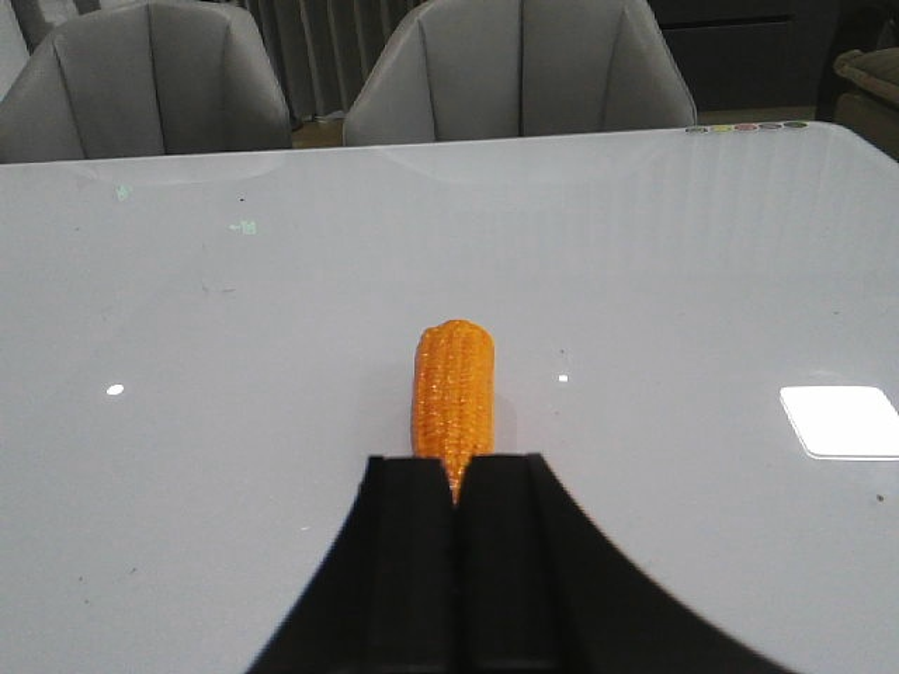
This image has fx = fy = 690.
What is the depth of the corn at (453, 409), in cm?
34.9
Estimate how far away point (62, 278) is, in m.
0.622
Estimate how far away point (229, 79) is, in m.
1.134
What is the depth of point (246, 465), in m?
0.378
